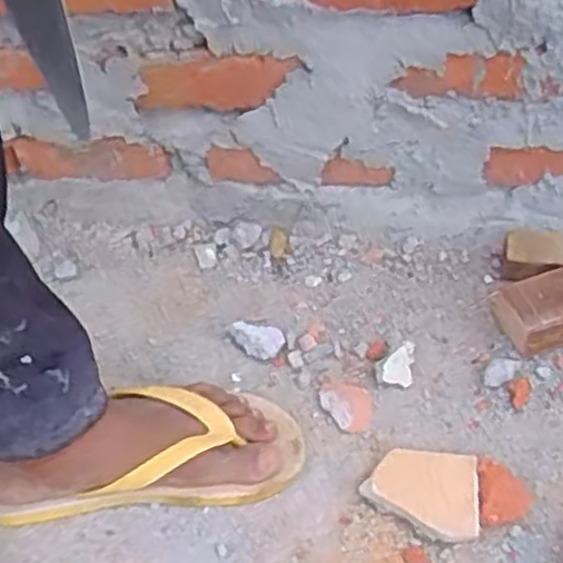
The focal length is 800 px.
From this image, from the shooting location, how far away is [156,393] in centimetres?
62.7

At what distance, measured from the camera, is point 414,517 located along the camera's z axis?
1.816 ft

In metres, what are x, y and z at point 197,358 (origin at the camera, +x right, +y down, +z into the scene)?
(-0.072, 0.068, 0.705)

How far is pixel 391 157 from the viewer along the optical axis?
0.706 meters

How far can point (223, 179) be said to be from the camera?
0.764 meters

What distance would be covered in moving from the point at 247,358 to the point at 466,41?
12.29 inches

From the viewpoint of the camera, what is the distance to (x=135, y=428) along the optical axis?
605 millimetres

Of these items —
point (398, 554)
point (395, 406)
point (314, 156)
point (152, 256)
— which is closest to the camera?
point (398, 554)

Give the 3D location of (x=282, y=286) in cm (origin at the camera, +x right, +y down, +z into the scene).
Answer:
(0.2, 0.5, 74.7)

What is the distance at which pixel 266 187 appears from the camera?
0.759 meters

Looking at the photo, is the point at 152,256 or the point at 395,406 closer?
the point at 395,406

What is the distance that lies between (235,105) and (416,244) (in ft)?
0.684

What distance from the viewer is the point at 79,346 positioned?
59.8cm

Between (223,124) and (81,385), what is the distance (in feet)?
0.883

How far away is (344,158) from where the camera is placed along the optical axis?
71.3 cm

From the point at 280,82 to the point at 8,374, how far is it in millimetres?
318

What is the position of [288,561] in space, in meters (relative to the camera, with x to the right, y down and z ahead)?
(0.005, 0.200, 0.562)

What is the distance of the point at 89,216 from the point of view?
2.665ft

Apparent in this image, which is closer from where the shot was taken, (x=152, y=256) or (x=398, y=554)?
(x=398, y=554)

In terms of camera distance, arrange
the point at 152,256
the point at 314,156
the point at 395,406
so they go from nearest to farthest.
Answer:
the point at 395,406
the point at 314,156
the point at 152,256

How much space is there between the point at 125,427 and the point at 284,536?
14.3 cm

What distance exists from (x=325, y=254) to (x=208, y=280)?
0.112 m

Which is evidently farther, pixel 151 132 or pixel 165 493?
pixel 151 132
